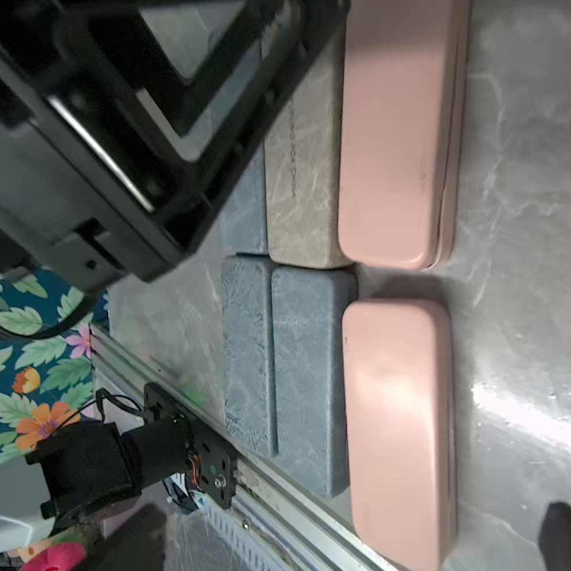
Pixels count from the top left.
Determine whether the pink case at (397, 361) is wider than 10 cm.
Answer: No
